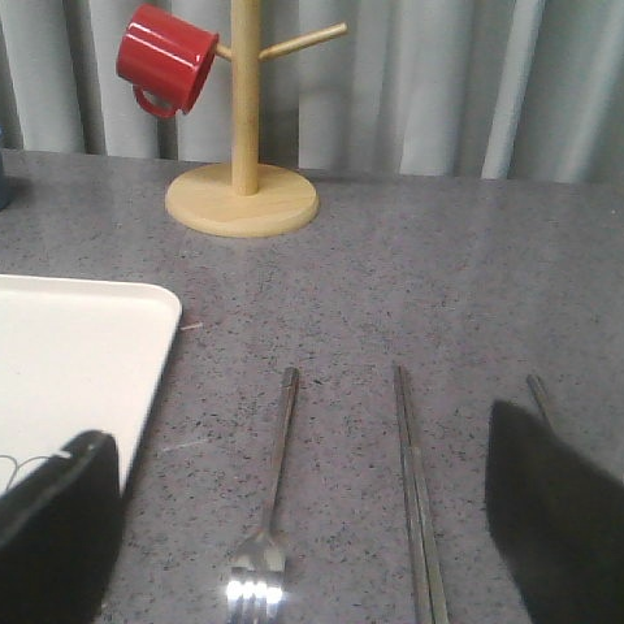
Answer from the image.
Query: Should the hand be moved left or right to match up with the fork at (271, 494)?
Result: From the hand's current position, the fork at (271, 494) is to the left.
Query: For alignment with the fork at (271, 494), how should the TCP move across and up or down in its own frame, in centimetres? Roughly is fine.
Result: In the tool frame, pointing the fingers straight at the fork at (271, 494) calls for a shift of 2 centimetres to the left and 14 centimetres down.
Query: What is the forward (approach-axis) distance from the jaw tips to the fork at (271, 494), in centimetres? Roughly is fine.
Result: In the pointing direction, the distance still to close between the jaws and the fork at (271, 494) is 18 centimetres.
